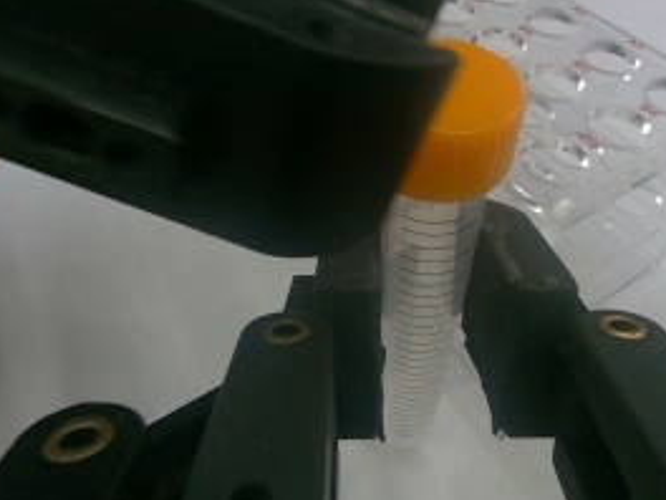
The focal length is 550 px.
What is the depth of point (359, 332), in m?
0.076
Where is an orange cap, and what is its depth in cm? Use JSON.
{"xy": [462, 157], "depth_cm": 6.0}
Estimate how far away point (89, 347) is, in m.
0.179
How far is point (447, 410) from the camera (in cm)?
16.8
